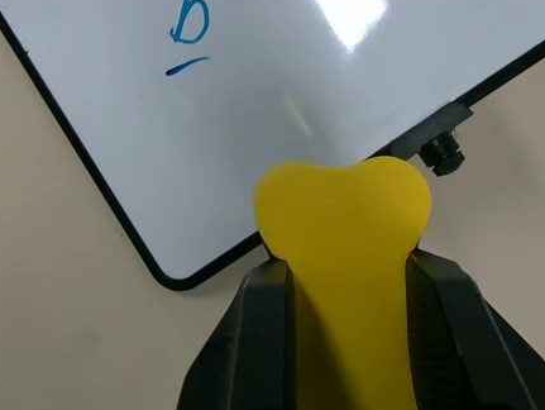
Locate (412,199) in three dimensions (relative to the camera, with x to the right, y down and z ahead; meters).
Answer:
(0.027, -0.001, 0.095)

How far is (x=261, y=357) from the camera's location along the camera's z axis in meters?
0.07

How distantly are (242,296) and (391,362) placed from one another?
31mm

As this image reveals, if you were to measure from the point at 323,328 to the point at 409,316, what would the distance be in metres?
0.02

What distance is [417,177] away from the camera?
97 mm

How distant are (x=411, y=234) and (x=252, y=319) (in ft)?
0.13

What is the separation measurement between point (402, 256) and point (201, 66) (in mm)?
128

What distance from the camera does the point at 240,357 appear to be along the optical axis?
65 mm

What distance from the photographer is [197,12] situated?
7.51 inches

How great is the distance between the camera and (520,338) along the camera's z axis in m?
0.07

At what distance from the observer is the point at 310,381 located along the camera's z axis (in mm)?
88

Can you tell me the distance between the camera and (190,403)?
0.207 feet

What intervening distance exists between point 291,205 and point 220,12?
119mm

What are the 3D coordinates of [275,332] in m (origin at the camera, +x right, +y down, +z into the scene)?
(0.000, 0.017, 0.068)

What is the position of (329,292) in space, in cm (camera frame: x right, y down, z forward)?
(1.1, 1.6, 9.1)

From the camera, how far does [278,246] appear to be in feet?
0.31

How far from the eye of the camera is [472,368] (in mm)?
61
